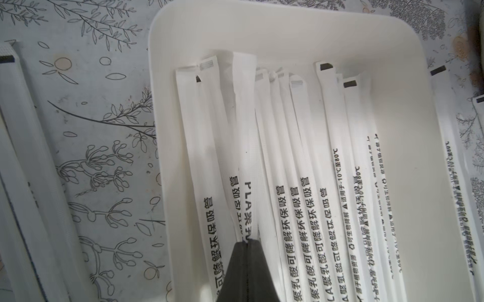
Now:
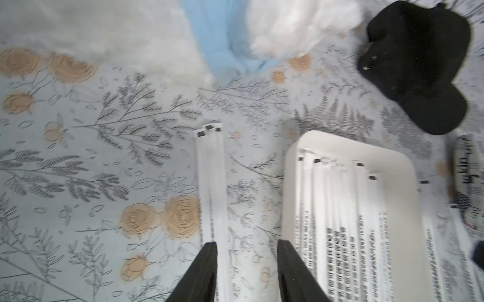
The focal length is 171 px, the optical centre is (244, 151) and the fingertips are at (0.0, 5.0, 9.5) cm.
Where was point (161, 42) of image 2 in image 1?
out of view
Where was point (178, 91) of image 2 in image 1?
out of view
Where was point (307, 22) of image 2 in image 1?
out of view
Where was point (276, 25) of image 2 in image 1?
out of view
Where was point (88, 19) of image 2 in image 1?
out of view
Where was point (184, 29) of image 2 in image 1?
out of view
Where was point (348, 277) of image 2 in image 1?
[322, 253]
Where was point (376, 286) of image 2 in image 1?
[371, 249]
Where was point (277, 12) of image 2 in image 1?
out of view
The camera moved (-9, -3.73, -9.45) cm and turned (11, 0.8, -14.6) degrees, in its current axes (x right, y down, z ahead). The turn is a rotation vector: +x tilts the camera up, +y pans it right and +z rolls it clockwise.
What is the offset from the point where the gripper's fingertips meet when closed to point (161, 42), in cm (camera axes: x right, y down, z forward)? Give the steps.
Match in image 1: out of view, so can't triangulate
Estimated depth ~ 11.7 cm
Right of the camera ~ -5.7 cm
Down from the camera ~ -7.1 cm
Offset = (right, down, depth) - fingertips = (-5.7, -7.1, 11.7) - (0.0, 5.0, 9.5) = (-5.7, -12.1, 2.2) cm
Is that point where the fingertips would close? no
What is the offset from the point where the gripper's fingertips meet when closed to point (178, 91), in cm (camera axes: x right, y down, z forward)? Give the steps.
Match in image 1: out of view, so can't triangulate
Estimated depth ~ 19.7 cm
Right of the camera ~ -7.7 cm
Down from the camera ~ -6.5 cm
Offset = (right, down, depth) - fingertips = (-7.7, -6.5, 19.7) - (0.0, 5.0, 9.5) = (-7.7, -11.5, 10.2) cm
Is that point where the fingertips would close? no
